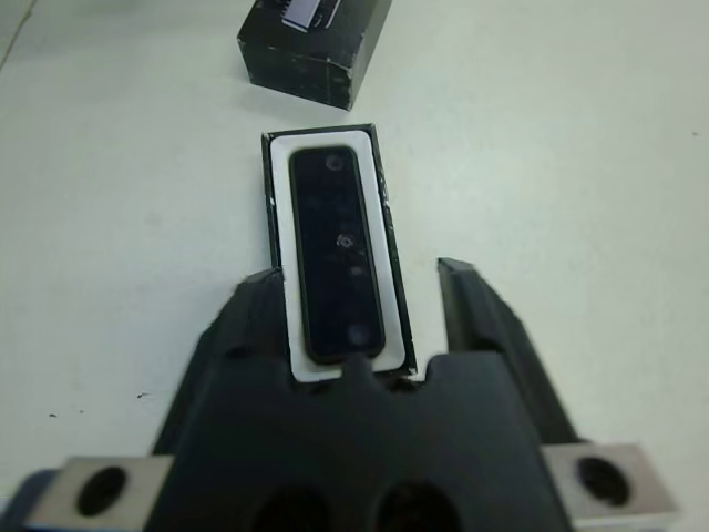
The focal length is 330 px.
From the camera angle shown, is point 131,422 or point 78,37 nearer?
point 131,422

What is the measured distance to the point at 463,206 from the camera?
15.9 cm

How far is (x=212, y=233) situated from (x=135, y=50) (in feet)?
0.373

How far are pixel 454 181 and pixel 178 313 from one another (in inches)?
5.53

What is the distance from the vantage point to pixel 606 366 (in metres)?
0.146

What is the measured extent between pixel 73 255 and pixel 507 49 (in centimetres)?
24.3

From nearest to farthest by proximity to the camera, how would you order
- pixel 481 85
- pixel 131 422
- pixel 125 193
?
pixel 131 422 → pixel 125 193 → pixel 481 85

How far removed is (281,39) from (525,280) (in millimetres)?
155

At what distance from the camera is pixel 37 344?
0.134 m

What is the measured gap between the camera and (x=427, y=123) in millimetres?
168

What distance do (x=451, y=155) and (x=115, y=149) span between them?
0.163 metres

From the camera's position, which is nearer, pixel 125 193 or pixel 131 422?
pixel 131 422

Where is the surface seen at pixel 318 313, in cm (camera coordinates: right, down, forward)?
(-1.8, 1.1, 12.4)

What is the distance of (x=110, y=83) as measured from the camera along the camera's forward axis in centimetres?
16.3

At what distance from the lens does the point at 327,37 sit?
14.6cm

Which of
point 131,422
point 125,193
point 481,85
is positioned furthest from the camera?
point 481,85

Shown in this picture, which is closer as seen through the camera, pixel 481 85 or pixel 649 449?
pixel 649 449

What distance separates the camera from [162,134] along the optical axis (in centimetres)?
15.9

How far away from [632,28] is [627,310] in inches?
7.01

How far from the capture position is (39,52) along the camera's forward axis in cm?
16.6

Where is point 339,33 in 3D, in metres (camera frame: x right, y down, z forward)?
(-0.012, -0.113, 0.147)

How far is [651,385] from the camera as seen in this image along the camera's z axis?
14.5cm

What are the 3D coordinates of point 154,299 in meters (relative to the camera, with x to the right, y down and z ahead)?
(-0.091, 0.007, 0.141)
